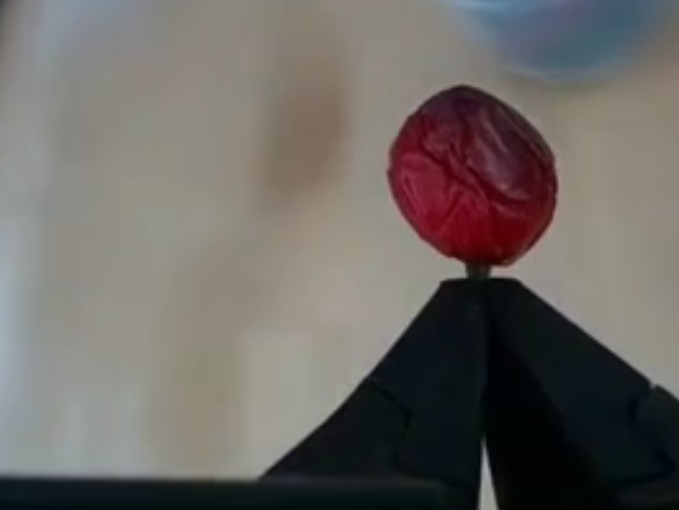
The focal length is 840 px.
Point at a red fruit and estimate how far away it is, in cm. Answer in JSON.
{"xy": [469, 155], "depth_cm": 11.2}
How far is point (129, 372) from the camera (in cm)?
35.5
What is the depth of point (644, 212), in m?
0.28
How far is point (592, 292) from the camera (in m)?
0.28
